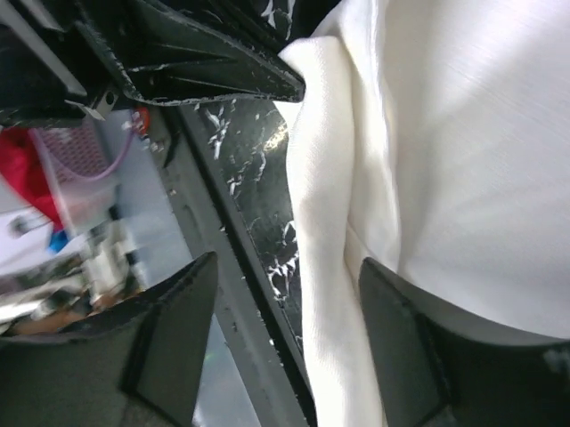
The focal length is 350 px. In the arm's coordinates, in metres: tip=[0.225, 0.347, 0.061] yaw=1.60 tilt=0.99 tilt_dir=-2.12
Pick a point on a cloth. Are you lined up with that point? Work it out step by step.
Cloth: pixel (428, 155)
Going straight down, the gripper lands at: (325, 246)
Error right in the image ≈ 0.030 m
Error up in the image ≈ 0.044 m
Image right, in the arm's axes = (cos(yaw), sin(yaw)) = (cos(1.60), sin(1.60)) = (-0.029, 1.000)
Image up, in the arm's axes = (-sin(yaw), cos(yaw)) = (-1.000, -0.029)
Move = error right × image right + error up × image up = 0.030 × (-0.029, 1.000) + 0.044 × (-1.000, -0.029) = (-0.045, 0.029) m
Goal = tip + move = (0.225, 0.347) + (-0.045, 0.029) = (0.180, 0.376) m
Distance to move = √((-0.045)² + 0.029²) = 0.054 m
Lined up (within 0.02 m)? 0.054 ≥ 0.02, so no
